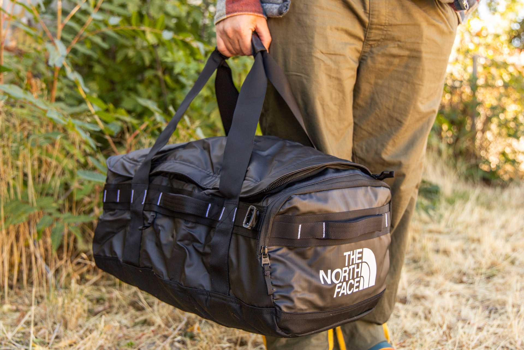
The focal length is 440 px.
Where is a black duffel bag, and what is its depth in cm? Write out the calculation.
Position in the image: (248, 219)
Opposite edges: (107, 175), (388, 265)
Apparent size = sqrt((388 - 107)**2 + (265 - 175)**2) = 295 px
Actual size ~ 48.0 cm
Distance from the camera = focal length * actual size / apparent size = 440 * 48.0 / 295 = 71.6 cm
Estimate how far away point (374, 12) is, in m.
0.781
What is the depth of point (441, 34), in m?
0.825
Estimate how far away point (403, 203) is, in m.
0.885
